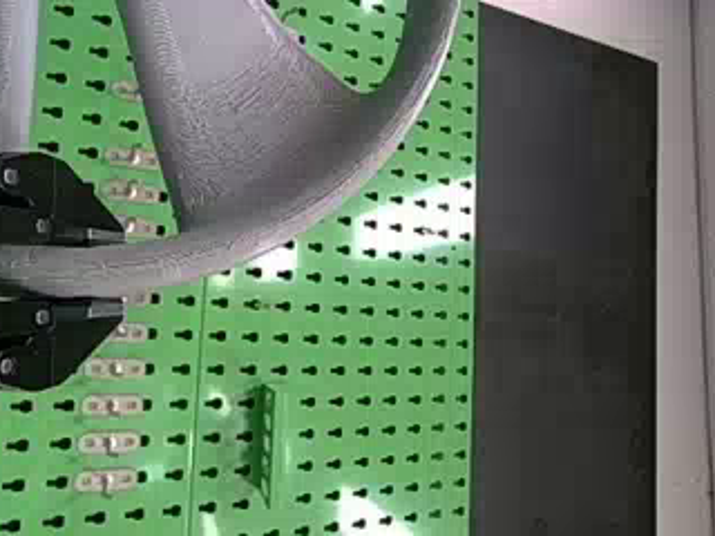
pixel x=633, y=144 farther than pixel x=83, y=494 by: 64 centimeters
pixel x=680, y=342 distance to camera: 126 centimeters
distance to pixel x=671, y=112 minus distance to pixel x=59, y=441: 72 centimeters
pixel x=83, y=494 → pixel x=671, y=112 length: 154 centimeters
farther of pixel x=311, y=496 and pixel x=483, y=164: pixel x=483, y=164
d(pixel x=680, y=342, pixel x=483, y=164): 72 centimeters
